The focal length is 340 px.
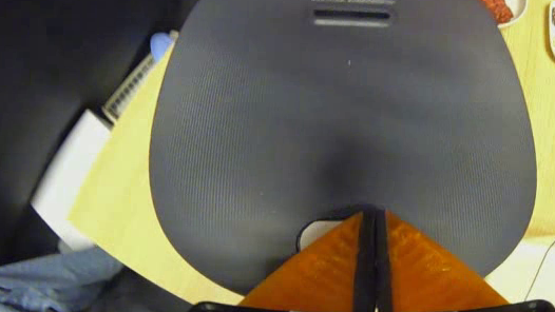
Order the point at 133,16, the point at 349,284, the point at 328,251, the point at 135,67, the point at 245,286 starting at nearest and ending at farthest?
the point at 349,284 → the point at 328,251 → the point at 245,286 → the point at 133,16 → the point at 135,67

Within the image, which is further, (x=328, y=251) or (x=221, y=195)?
(x=221, y=195)

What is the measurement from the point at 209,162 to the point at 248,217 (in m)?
0.036

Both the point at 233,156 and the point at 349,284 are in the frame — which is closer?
the point at 349,284

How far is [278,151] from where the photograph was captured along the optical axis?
0.545ft

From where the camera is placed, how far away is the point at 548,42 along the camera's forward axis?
1.188 ft

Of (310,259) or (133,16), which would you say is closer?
(310,259)

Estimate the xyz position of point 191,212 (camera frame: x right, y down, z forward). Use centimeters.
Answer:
(-4.4, 3.3, 16.4)

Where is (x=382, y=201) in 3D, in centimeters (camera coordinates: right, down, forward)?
(4.8, 2.6, 15.4)

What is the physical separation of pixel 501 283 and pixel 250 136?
1.045ft

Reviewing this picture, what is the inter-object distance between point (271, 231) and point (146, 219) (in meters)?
0.257

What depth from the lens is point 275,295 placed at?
9.6 centimetres

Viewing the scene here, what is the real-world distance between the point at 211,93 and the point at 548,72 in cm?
46.5

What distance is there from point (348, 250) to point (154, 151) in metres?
0.112

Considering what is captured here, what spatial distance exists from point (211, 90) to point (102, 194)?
0.283 meters

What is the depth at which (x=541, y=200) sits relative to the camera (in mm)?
313

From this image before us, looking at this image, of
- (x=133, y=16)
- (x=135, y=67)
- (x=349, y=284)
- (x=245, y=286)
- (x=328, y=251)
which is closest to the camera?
(x=349, y=284)

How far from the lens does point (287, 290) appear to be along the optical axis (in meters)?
0.098

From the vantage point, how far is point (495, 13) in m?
0.369

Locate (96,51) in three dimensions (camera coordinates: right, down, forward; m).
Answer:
(-0.538, -0.289, 0.827)

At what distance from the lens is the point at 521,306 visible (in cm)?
6.3

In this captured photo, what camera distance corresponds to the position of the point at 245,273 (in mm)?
156

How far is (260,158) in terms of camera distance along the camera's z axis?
0.546 ft
